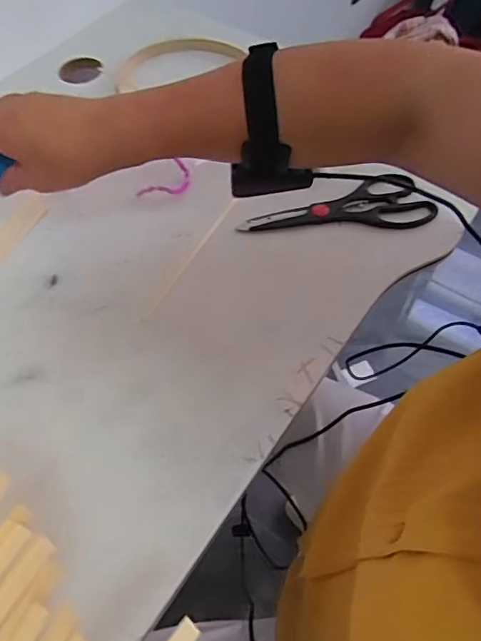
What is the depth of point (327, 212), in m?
0.53
